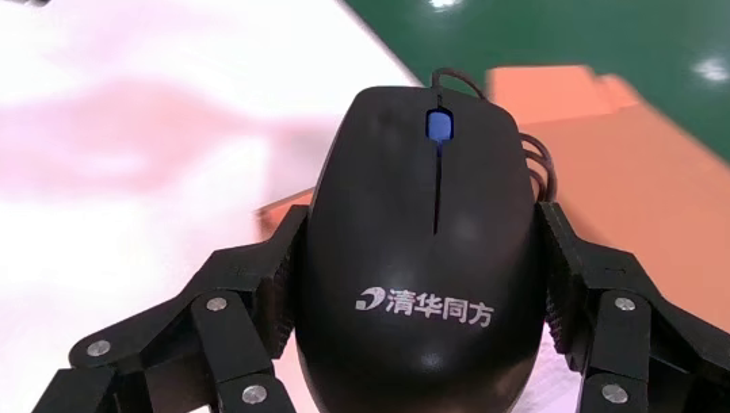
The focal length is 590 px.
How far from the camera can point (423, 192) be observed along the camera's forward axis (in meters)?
0.133

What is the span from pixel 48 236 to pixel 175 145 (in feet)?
0.353

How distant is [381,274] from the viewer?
0.123 meters

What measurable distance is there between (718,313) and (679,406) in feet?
0.898

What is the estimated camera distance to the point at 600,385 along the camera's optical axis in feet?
0.297

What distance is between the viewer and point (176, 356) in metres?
0.107

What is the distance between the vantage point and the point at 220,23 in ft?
1.792

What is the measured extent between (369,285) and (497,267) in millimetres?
29

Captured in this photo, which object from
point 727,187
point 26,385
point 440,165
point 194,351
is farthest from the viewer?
point 727,187

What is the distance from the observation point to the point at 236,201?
0.413 meters

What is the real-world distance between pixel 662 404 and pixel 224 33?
50.4 cm

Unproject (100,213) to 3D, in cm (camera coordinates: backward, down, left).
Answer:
(-39.1, 0.4, 17.1)

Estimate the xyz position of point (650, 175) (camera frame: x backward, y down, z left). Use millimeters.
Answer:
(-410, -22, -204)

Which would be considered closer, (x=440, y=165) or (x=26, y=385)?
(x=440, y=165)

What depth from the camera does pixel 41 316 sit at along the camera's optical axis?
33.9cm

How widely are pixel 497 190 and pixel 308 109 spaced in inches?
14.22

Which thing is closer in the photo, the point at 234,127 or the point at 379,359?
the point at 379,359

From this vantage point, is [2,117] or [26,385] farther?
[2,117]

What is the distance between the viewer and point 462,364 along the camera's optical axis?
0.386ft

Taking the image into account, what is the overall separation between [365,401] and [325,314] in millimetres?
20

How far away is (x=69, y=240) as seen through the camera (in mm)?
374

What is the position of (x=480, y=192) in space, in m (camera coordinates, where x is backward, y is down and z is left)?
(-0.137, -0.003, -0.027)

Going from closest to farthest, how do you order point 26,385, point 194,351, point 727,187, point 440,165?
1. point 194,351
2. point 440,165
3. point 26,385
4. point 727,187
